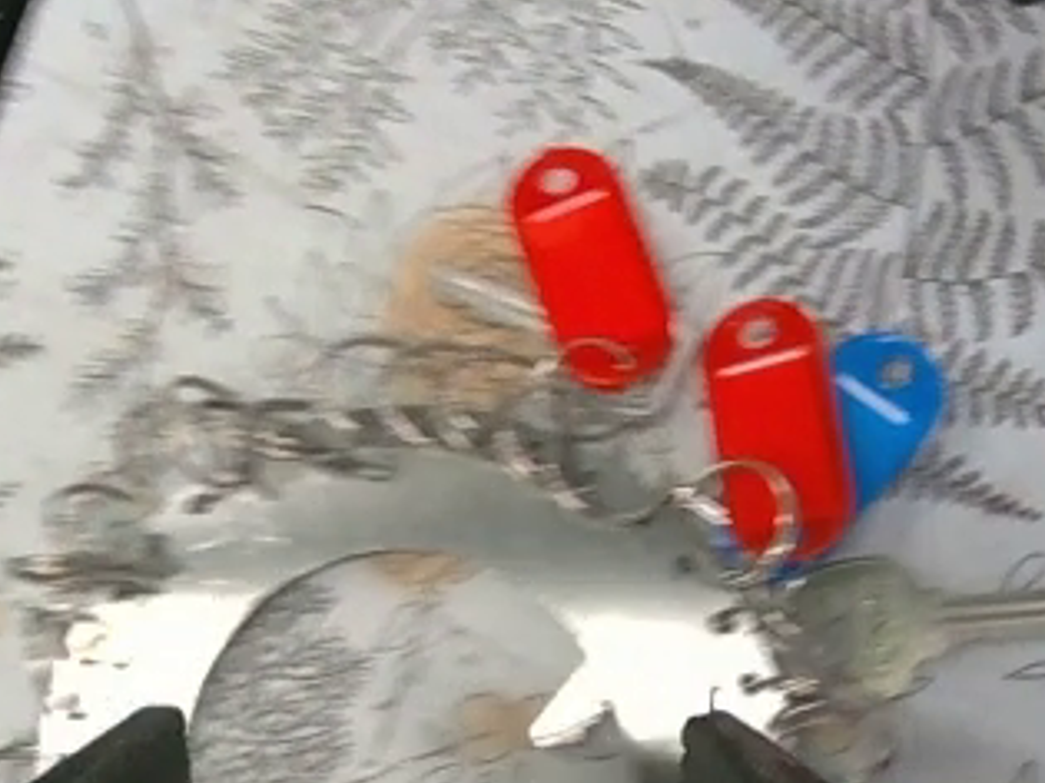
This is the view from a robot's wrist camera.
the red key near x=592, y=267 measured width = 2.1 cm
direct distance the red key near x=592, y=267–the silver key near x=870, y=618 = 8.0 cm
